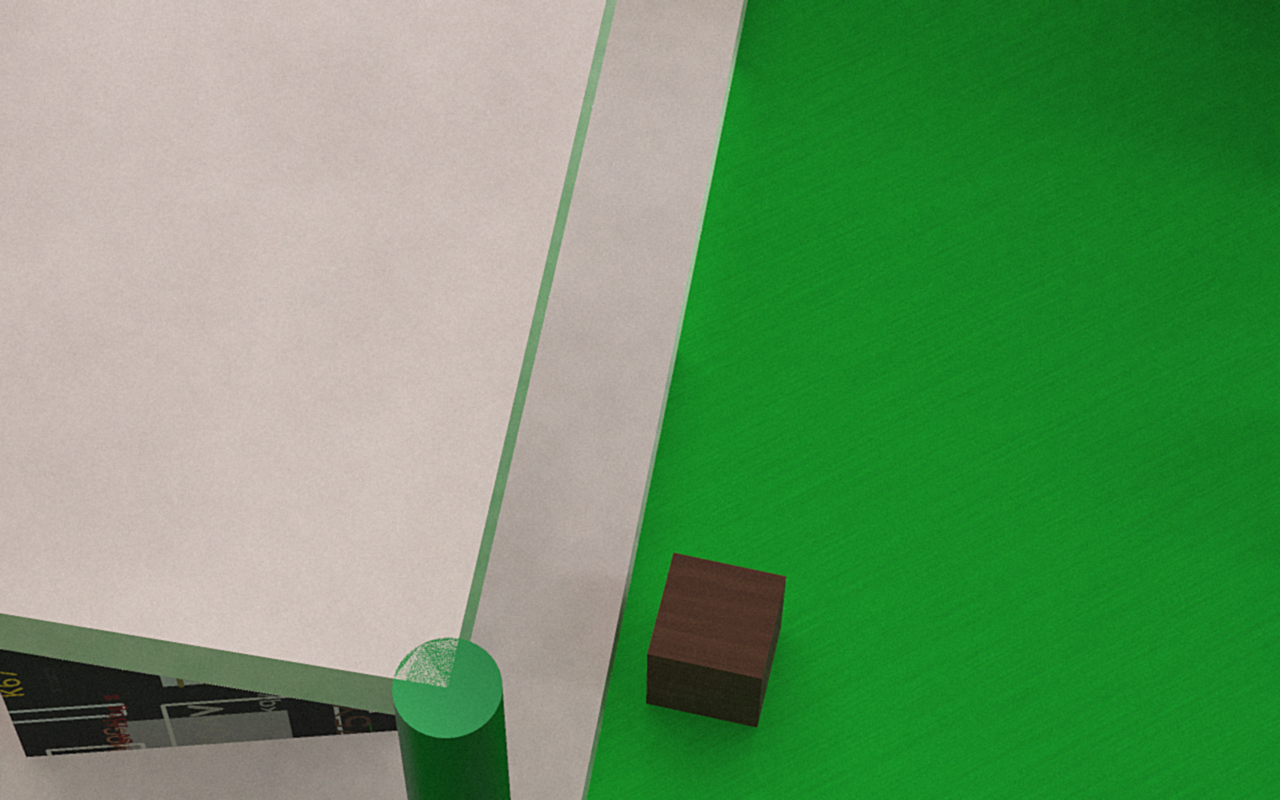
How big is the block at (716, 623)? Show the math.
Real size ≈ 3.8 cm
Edge pixels: (697, 714), (730, 564)
Apparent size = √((730 - 697)² + (714 - 564)²) = 154 px
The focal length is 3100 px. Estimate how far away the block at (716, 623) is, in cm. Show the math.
Distance = focal length · real size / apparent size = 3100 · 3.8 / 154 = 76.5 cm
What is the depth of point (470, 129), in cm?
51.1
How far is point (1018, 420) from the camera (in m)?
0.80
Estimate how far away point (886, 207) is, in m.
0.83
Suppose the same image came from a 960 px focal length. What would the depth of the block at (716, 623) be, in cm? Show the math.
Distance = focal length · real size / apparent size = 960 · 3.8 / 154 = 23.7 cm
